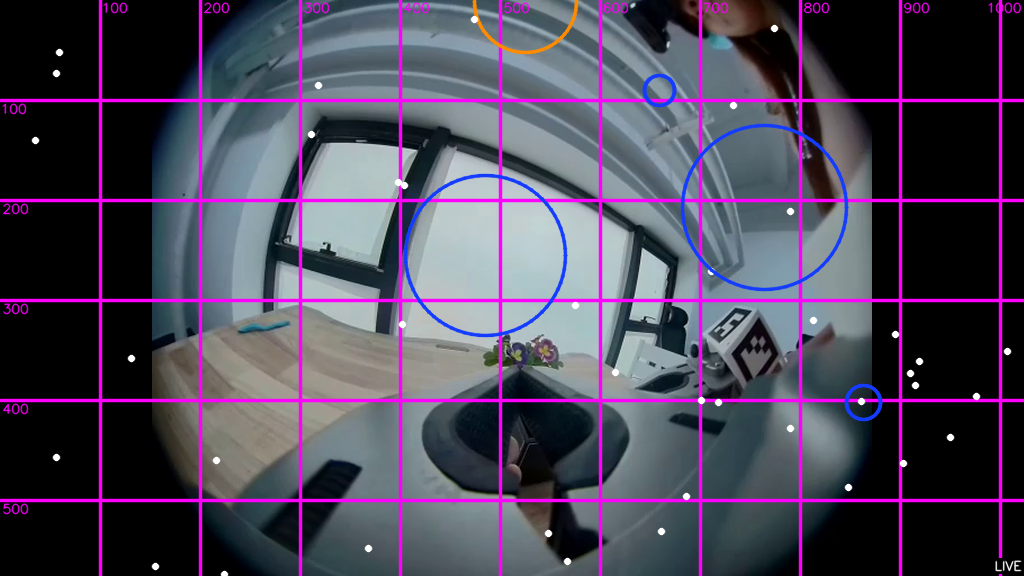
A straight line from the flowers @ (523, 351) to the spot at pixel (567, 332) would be ninety-two centimetres long.
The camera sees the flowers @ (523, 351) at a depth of thirty-six centimetres.
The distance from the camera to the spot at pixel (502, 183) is ninety-five centimetres.
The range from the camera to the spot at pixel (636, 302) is one hundred forty centimetres.
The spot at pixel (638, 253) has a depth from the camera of one hundred twenty-eight centimetres.
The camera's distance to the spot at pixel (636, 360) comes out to ninety-two centimetres.
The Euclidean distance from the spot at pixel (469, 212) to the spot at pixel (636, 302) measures one hundred sixty centimetres.
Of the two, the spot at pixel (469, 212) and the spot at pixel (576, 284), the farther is the spot at pixel (576, 284).
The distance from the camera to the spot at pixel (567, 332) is one hundred nineteen centimetres.
